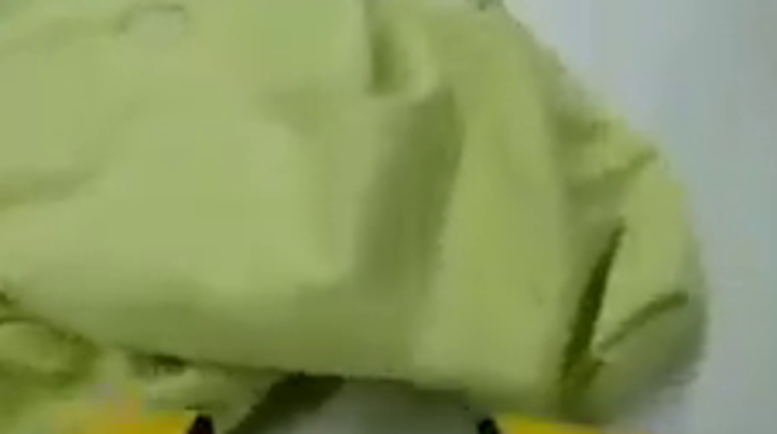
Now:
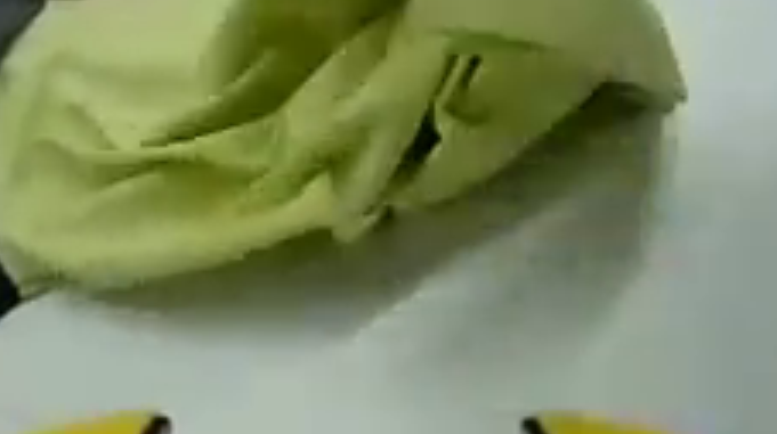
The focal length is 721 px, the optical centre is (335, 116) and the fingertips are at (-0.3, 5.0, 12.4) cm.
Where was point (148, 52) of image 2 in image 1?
out of view
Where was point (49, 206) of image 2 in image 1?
out of view
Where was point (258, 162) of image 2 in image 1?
[63, 317]
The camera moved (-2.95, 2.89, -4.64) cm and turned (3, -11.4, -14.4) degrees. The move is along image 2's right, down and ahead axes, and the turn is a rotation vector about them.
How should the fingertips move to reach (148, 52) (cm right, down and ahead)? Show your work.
Match in image 1: out of view, so can't triangulate
Depth ≈ 29.2 cm
Right of the camera ≈ -7.8 cm
Down from the camera ≈ -2.7 cm
From the fingertips = (right, down, depth) - fingertips = (-7.8, -2.7, 29.2) - (-0.3, 5.0, 12.4) = (-7.5, -7.7, 16.8) cm
Between the fingers? no
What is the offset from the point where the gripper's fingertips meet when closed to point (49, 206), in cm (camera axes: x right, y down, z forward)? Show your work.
Match in image 1: out of view, so can't triangulate
Depth ≈ 21.8 cm
Right of the camera ≈ -9.2 cm
Down from the camera ≈ 2.9 cm
From the fingertips = (right, down, depth) - fingertips = (-9.2, 2.9, 21.8) - (-0.3, 5.0, 12.4) = (-8.9, -2.1, 9.4) cm
Between the fingers? no
